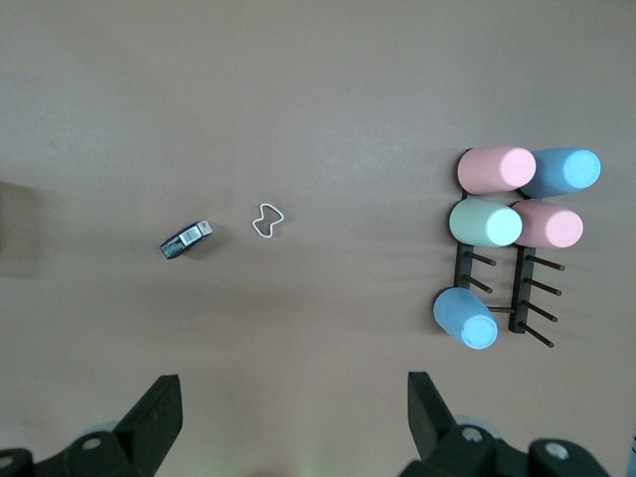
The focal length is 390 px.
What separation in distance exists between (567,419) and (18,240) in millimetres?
1029

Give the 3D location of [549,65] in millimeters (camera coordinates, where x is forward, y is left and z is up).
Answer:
(615, -369, 283)

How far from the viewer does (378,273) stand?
26.10 inches

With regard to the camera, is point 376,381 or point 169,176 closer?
point 169,176

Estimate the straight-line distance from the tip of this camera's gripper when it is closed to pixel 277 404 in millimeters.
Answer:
588

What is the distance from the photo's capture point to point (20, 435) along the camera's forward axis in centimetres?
70.0

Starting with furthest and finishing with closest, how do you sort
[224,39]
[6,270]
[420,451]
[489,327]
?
1. [6,270]
2. [224,39]
3. [489,327]
4. [420,451]

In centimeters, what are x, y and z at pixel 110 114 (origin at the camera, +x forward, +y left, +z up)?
(62.4, 34.3, 20.5)

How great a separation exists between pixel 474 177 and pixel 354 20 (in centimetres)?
31.2

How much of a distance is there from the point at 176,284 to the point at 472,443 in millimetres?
635

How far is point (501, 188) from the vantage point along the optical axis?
54.9cm

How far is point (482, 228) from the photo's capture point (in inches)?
21.55

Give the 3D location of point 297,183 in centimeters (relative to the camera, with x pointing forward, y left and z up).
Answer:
(64.2, 3.8, 9.4)

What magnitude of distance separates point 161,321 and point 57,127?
0.365 metres

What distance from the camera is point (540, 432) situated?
2.317ft

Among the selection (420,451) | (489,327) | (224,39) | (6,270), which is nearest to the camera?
(420,451)

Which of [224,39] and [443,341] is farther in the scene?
[443,341]

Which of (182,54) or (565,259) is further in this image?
(565,259)

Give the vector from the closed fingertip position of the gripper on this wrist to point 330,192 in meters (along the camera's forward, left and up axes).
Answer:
(0.480, -0.027, 0.140)

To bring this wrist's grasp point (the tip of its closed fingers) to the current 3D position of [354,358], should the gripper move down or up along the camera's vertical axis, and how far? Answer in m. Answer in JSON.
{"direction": "down", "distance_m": 0.151}

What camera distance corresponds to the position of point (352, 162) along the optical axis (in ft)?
2.089

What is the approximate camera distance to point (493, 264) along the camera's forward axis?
0.594m

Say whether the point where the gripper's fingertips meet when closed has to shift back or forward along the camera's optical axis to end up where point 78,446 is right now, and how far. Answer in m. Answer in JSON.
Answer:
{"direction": "back", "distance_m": 0.062}

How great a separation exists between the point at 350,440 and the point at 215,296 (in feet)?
1.195

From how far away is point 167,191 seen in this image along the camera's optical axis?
0.642 metres

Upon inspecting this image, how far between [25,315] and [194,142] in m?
0.429

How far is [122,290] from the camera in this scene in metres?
0.665
